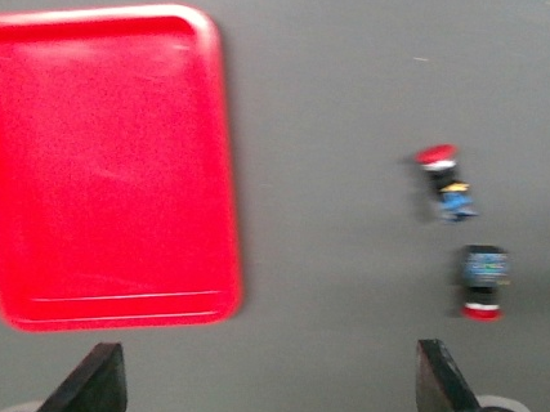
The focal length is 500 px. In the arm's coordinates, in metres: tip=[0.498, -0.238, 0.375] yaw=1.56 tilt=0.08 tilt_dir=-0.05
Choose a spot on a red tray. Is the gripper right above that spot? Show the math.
Red tray: at (89, 112)
Going straight down, the gripper lands at: (295, 183)
Offset right in the picture ≈ -0.216 m
Offset up in the picture ≈ 0.081 m
Picture right, in the arm's axes = (cos(yaw), sin(yaw)) = (cos(1.56), sin(1.56)) = (0.011, 1.000)
Picture up, in the arm's axes = (-sin(yaw), cos(yaw)) = (-1.000, 0.011)
Move = offset right * picture right + offset up * picture up = -0.216 * (0.011, 1.000) + 0.081 * (-1.000, 0.011) = (-0.083, -0.215) m
Target = tip + move = (0.498, -0.238) + (-0.083, -0.215) = (0.415, -0.453) m
Length of the move = sqrt((-0.083)^2 + (-0.215)^2) = 0.230 m
Lined up (within 0.02 m)? 0.230 >= 0.02, so no
